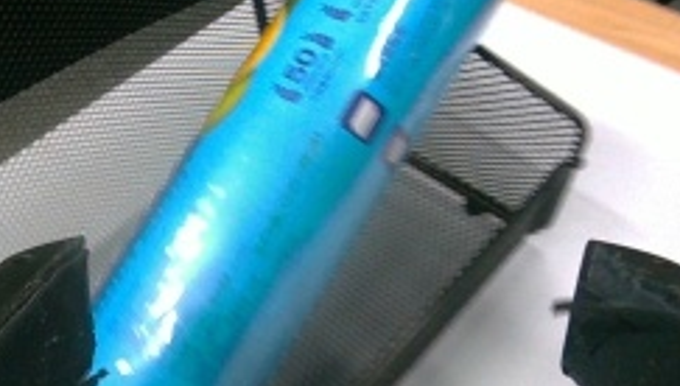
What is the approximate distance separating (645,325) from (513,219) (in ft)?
0.505

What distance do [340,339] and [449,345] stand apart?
45 mm

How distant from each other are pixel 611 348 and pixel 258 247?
0.082 m

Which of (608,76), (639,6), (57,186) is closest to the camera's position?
(57,186)

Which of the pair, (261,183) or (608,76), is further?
(608,76)

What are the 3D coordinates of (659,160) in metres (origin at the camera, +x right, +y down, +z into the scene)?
(0.149, -0.014, 0.309)

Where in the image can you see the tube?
[292,230]

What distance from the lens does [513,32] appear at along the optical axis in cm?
37.6

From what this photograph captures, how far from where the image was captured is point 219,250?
144 millimetres

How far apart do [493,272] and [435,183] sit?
2.43 inches

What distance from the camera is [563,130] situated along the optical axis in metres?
0.231

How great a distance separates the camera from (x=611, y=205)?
0.294 meters

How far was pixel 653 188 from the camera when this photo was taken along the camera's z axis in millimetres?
298

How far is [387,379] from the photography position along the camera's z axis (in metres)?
0.220

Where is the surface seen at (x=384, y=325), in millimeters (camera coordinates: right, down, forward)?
(19, 57, 261)

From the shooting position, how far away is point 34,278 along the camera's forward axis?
7.3 cm

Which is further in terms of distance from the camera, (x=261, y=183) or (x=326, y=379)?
(x=326, y=379)

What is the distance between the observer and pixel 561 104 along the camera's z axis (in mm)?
226
